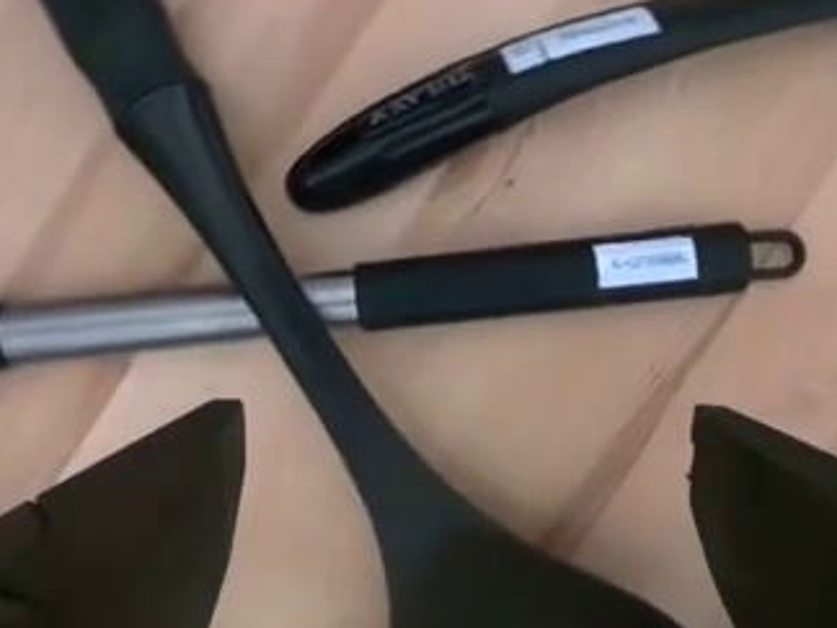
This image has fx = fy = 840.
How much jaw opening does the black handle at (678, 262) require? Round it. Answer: A gripper closing on the black handle at (678, 262) needs an opening of about 2 centimetres.
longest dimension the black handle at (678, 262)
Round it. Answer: Tip to tip, the black handle at (678, 262) measures about 13 centimetres.
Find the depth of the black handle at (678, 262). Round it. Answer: The estimated depth of the black handle at (678, 262) from the camera is 23 centimetres.
